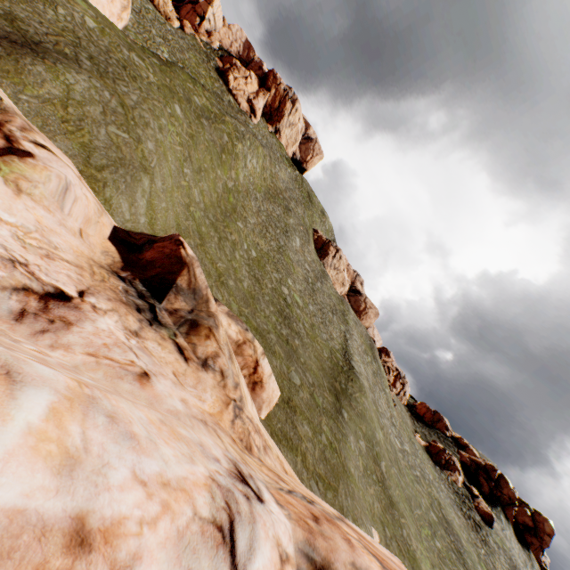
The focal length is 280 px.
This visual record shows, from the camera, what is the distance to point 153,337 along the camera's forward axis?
881 centimetres

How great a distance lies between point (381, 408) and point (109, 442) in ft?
135

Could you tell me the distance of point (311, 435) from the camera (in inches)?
715

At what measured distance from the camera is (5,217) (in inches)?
267

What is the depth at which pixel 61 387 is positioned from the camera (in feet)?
8.75

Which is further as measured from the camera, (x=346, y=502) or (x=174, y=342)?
(x=346, y=502)

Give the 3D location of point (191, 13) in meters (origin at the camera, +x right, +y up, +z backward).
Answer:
(-19.64, 57.24, -60.16)

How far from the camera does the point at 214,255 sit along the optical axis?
23.0m

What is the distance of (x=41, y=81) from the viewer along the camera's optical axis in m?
12.0

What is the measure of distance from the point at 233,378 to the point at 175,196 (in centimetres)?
1439

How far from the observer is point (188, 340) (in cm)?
1016

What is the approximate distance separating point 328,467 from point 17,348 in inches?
708

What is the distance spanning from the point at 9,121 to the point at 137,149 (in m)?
7.23

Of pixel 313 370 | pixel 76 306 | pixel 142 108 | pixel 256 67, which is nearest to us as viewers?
pixel 76 306

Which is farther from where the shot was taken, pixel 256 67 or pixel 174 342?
pixel 256 67

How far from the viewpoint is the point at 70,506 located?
5.89 feet

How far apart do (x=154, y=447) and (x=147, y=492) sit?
74 cm

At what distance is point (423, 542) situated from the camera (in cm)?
2308

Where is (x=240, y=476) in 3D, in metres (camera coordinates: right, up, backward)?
(-0.79, -3.35, -5.00)

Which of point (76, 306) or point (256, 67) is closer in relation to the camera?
point (76, 306)

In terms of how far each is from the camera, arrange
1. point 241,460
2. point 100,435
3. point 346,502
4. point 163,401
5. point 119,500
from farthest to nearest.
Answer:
point 346,502
point 241,460
point 163,401
point 100,435
point 119,500

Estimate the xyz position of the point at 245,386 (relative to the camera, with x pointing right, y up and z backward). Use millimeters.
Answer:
(-1994, -5085, -14336)

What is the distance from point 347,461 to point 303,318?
15687 mm
